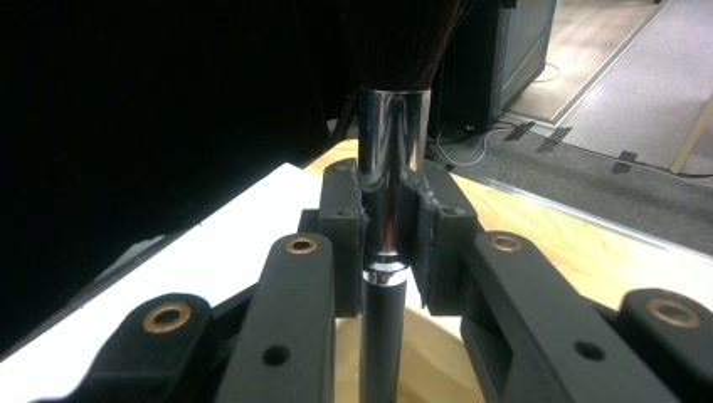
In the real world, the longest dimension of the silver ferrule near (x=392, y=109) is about 5.0 centimetres.
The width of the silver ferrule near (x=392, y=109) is 1.4 centimetres.
